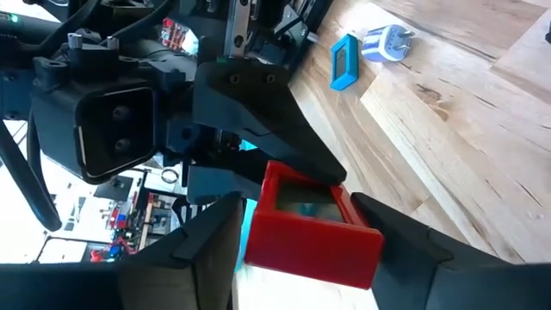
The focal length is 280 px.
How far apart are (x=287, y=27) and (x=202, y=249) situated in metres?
0.472

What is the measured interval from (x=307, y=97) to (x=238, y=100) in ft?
1.054

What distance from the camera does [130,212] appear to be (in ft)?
10.808

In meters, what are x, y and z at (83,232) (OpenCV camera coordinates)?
(-2.172, 0.853, 3.097)

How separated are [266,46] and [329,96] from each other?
156 millimetres

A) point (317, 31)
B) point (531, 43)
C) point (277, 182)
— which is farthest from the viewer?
point (317, 31)

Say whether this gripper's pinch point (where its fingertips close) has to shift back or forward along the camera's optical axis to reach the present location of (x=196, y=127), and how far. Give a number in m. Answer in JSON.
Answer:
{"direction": "forward", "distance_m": 0.054}

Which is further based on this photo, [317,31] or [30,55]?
[317,31]

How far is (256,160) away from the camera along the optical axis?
16.3 cm

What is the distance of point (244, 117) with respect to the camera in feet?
0.435

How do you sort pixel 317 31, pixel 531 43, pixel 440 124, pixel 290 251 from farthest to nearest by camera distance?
pixel 317 31, pixel 440 124, pixel 531 43, pixel 290 251

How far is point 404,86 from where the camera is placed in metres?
0.264

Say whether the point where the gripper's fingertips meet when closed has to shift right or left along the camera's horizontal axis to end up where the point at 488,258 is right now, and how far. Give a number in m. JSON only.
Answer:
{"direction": "right", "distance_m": 0.035}

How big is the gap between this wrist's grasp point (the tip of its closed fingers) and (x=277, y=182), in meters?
0.013

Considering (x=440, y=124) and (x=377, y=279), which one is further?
(x=440, y=124)

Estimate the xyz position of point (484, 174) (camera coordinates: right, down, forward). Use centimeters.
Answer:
(13.6, 1.1, 18.2)

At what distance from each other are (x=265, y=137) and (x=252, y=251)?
0.213ft

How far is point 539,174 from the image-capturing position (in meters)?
0.156

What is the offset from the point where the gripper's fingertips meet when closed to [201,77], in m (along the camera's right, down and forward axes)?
(-0.046, -0.056, 0.021)

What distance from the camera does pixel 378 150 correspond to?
0.901 feet

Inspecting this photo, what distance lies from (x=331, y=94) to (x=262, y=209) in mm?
331

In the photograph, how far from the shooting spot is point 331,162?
0.415 feet

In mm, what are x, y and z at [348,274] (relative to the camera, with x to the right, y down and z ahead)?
(19, 31, 72)

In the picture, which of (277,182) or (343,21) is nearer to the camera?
(277,182)

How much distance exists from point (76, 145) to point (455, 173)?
0.234m

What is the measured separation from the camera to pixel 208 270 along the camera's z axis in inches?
2.40

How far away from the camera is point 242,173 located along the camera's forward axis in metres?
0.149
